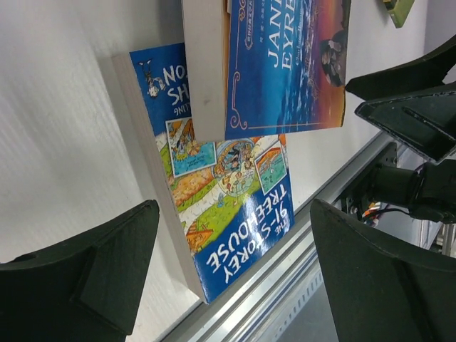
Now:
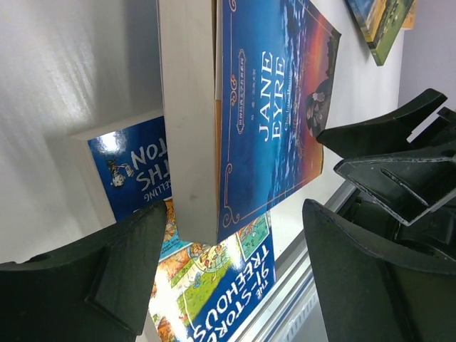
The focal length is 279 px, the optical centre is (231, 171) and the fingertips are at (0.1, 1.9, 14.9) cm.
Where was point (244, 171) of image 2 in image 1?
[252, 86]
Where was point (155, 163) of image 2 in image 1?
[183, 82]
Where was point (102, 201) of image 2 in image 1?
[140, 111]
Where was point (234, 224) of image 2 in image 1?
[242, 129]
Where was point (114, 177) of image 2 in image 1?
[150, 87]
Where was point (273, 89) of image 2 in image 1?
[283, 21]
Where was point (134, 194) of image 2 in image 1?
[166, 106]
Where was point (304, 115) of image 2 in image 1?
[319, 59]
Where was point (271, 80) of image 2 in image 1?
[280, 12]
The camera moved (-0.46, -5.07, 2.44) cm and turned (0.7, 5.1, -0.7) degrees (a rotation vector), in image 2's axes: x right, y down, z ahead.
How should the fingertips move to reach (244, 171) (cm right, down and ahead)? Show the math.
Match in image 1: (252, 86)
Lens distortion: small
Corrected for the turn = (252, 86) rotated by (-0.7, -5.1, 0.7) degrees = (228, 90)
Disparity in y = 90 - 171 = -81 px
Pixels from centre = 90 - 171 = -81 px
Depth = (focal length * move down - pixels from centre * move ahead) / disparity = (279 * (-5.07) - (-81) * 2.44) / (-81) = (-1414.53 - (-197.64)) / (-81) = -1216.89 / (-81) = 15.0 cm
Right of the camera = (x - centre x) * depth / focal length = (244 - 231) * 15.0 / 279 = 0.7 cm
Down from the camera = (y - centre y) * depth / focal length = (171 - 171) * 15.0 / 279 = 0.0 cm
Offset = (right, down, depth) - fingertips = (0.7, 0.0, 15.0) - (0.1, 1.9, 14.9) = (0.6, -1.9, 0.1) cm
Would the fingertips close on that exact spot? maybe
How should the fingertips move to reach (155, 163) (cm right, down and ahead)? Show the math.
Match in image 1: (183, 82)
Lens distortion: small
Corrected for the turn = (183, 82) rotated by (-0.7, -5.1, 0.7) degrees = (158, 83)
Disparity in y = 83 - 163 = -80 px
Pixels from centre = 83 - 171 = -88 px
Depth = (focal length * move down - pixels from centre * move ahead) / disparity = (279 * (-5.07) - (-88) * 2.44) / (-80) = (-1414.53 - (-214.72)) / (-80) = -1199.81 / (-80) = 15.0 cm
Right of the camera = (x - centre x) * depth / focal length = (155 - 231) * 15.0 / 279 = -4.1 cm
Down from the camera = (y - centre y) * depth / focal length = (163 - 171) * 15.0 / 279 = -0.4 cm
Offset = (right, down, depth) - fingertips = (-4.1, -0.4, 15.0) - (0.1, 1.9, 14.9) = (-4.2, -2.3, 0.1) cm
Would the fingertips close on that exact spot? no
